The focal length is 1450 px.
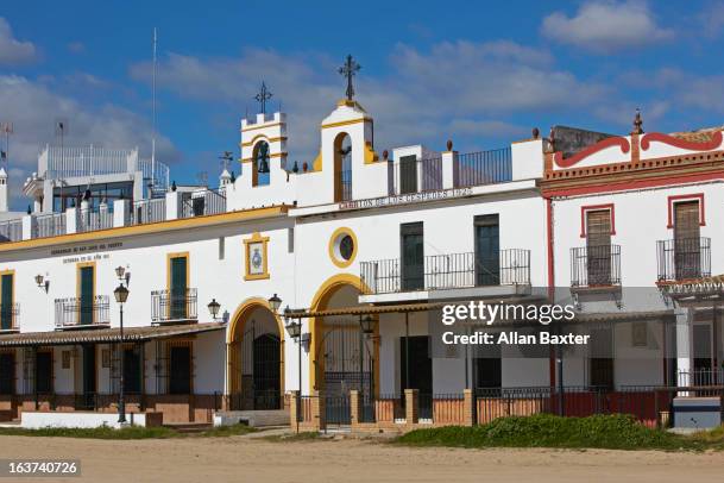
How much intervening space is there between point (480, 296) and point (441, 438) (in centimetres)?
442

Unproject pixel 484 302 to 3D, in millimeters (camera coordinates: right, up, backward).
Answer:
(2828, -1414, -33405)

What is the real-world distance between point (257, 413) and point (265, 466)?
39.0 feet

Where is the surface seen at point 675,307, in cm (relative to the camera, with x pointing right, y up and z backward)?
(665, -140, -3065)

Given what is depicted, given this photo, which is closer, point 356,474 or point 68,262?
point 356,474

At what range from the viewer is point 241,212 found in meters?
40.3

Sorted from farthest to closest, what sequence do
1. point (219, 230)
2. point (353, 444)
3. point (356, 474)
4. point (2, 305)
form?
point (2, 305)
point (219, 230)
point (353, 444)
point (356, 474)

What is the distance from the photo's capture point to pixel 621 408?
31.6 metres

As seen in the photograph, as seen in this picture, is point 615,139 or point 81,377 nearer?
point 615,139

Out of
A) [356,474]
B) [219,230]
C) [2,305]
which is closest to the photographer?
[356,474]

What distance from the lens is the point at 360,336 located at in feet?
124

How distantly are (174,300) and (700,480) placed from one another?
77.2 ft

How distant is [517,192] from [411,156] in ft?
12.5

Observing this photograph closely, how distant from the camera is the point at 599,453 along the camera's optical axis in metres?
26.5

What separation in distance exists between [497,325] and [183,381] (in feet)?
41.5

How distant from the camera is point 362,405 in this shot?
35.8 meters

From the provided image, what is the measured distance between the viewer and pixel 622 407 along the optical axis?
3156cm

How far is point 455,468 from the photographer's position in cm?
2486

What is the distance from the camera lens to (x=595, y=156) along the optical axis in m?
32.7

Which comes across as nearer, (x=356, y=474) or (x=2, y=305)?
(x=356, y=474)

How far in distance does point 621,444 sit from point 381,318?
11.1 m

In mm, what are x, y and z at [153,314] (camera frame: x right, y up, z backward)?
(-6203, -2180, -43128)

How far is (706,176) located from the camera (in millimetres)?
30794
